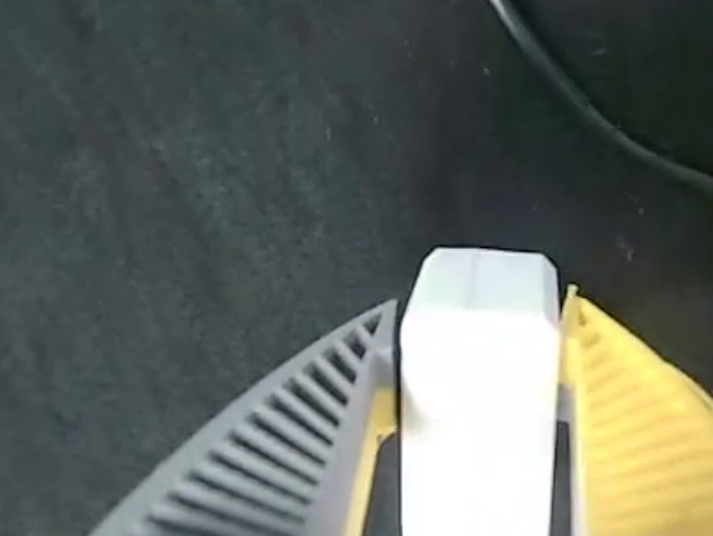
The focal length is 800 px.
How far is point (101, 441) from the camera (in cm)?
13.3
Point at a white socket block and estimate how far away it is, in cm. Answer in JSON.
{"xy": [476, 373], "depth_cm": 10.9}
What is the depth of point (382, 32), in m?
0.110
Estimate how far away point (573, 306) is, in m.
0.122
